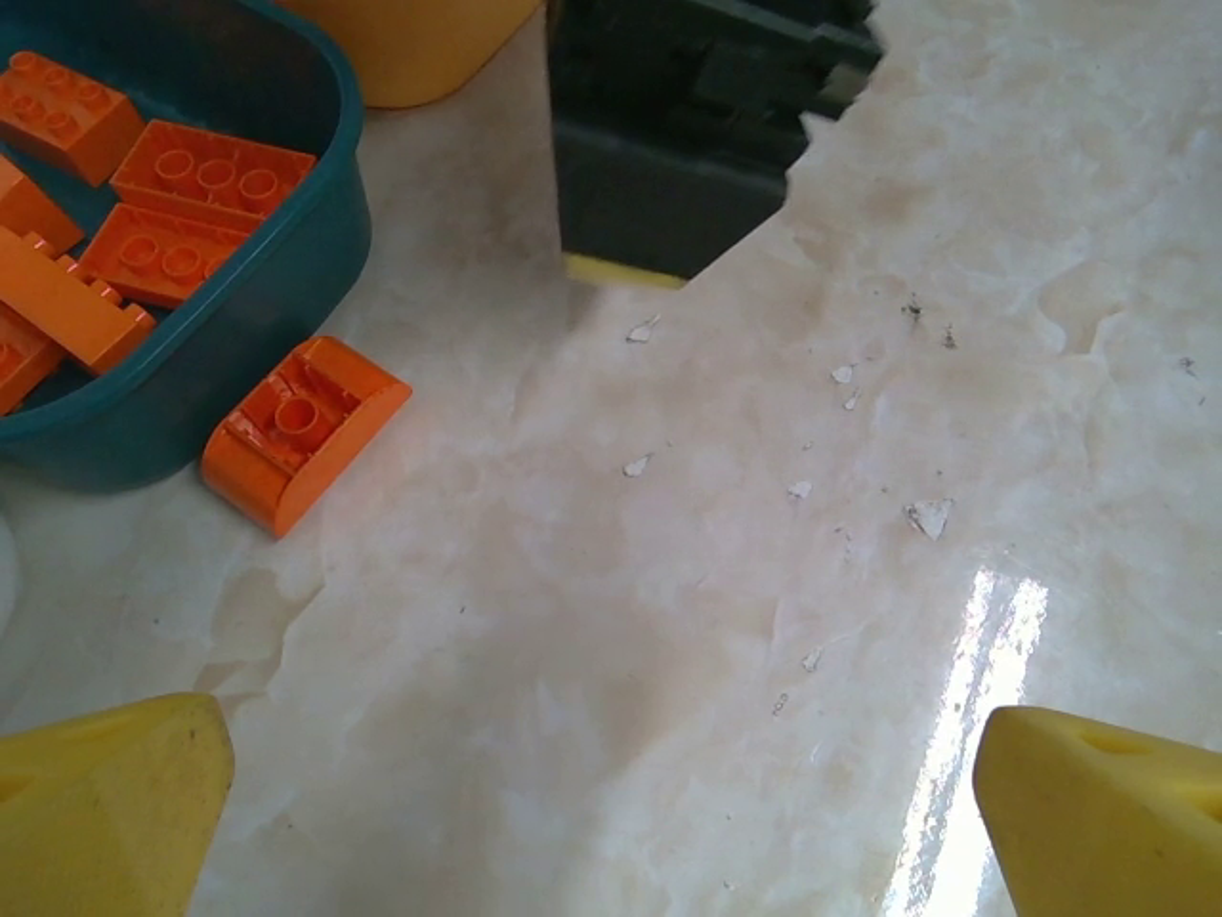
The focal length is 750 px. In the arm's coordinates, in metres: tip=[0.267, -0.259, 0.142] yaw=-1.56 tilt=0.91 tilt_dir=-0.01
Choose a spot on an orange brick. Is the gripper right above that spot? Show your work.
Orange brick: at (193, 172)
Spot straight below the gripper: (587, 787)
Offset right in the picture ≈ -0.143 m
Offset up in the picture ≈ 0.198 m
Picture right, in the arm's axes = (cos(yaw), sin(yaw)) = (cos(-1.56), sin(-1.56)) = (0.011, -1.000)
Picture up, in the arm's axes = (-sin(yaw), cos(yaw)) = (1.000, 0.011)
Move = offset right * picture right + offset up * picture up = -0.143 * (0.011, -1.000) + 0.198 * (1.000, 0.011) = (0.196, 0.145) m
New position = tip + move = (0.267, -0.259) + (0.196, 0.145) = (0.463, -0.114) m
Distance to move = sqrt(0.196^2 + 0.145^2) = 0.244 m
Lined up (within 0.02 m)? 0.244 >= 0.02, so no
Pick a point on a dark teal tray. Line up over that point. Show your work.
Dark teal tray: at (239, 67)
Spot straight below the gripper: (587, 787)
Offset right in the picture ≈ -0.127 m
Offset up in the picture ≈ 0.228 m
Picture right, in the arm's axes = (cos(yaw), sin(yaw)) = (cos(-1.56), sin(-1.56)) = (0.011, -1.000)
Picture up, in the arm's axes = (-sin(yaw), cos(yaw)) = (1.000, 0.011)
Move = offset right * picture right + offset up * picture up = -0.127 * (0.011, -1.000) + 0.228 * (1.000, 0.011) = (0.227, 0.130) m
New position = tip + move = (0.267, -0.259) + (0.227, 0.130) = (0.494, -0.129) m
Distance to move = sqrt(0.227^2 + 0.130^2) = 0.262 m
Lined up before the move (within 0.02 m)? 0.262 >= 0.02, so no
